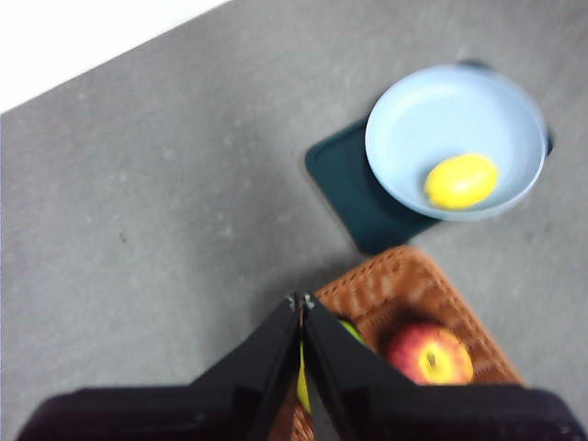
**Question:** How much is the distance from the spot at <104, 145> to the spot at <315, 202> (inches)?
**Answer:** 12.4 inches.

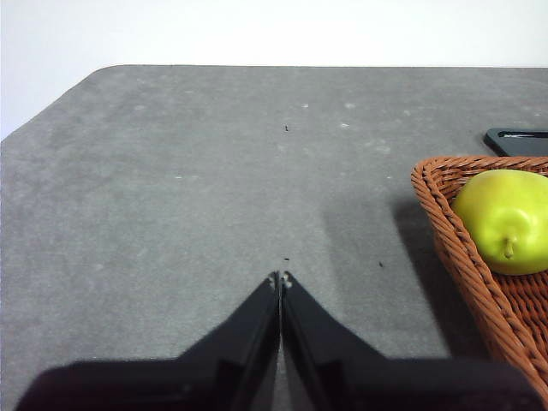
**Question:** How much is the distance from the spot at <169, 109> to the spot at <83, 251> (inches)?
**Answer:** 11.9 inches.

